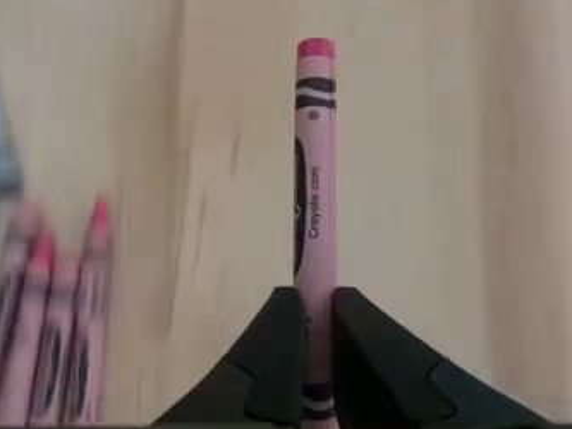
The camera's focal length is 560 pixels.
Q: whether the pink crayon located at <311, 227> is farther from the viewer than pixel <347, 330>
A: Yes
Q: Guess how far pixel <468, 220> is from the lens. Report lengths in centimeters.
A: That's 20.5 centimeters.
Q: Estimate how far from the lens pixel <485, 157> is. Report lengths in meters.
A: Estimated at 0.212 meters.
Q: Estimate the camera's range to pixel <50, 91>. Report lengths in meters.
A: 0.192 meters, roughly.
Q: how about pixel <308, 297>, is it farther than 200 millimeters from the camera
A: No
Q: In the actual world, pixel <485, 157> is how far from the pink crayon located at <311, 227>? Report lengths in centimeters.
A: Approximately 12.8 centimeters.
